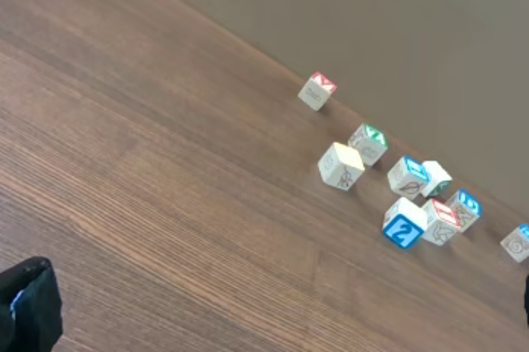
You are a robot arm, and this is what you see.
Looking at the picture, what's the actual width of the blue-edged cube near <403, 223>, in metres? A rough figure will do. About 0.04 metres.
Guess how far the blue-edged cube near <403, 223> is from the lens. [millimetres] That's 451 millimetres.
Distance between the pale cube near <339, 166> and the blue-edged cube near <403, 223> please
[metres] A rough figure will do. Straight line: 0.08 metres.
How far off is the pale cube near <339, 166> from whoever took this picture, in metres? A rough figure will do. Close to 0.46 metres.
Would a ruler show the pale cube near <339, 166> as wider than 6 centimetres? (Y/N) N.
